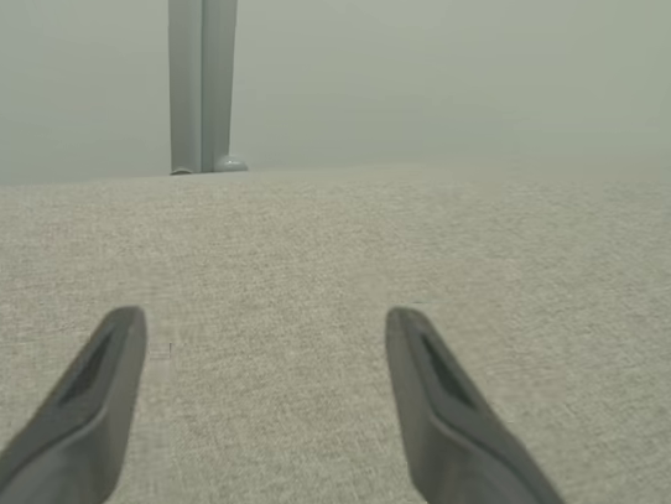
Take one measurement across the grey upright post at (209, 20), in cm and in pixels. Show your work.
Physical size ≈ 7.0 cm
Edges: (168, 21), (237, 20)
Size in pixels = √((237 - 168)² + (21 - 20)²) = 69 px
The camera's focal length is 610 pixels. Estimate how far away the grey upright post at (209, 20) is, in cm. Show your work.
Depth = focal length × physical size / size in pixels = 610 × 7.0 / 69 = 61.9 cm
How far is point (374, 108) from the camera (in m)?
0.707
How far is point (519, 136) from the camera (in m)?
0.784
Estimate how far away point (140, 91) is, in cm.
60.9
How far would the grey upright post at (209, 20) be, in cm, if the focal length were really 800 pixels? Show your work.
Depth = focal length × physical size / size in pixels = 800 × 7.0 / 69 = 81.2 cm
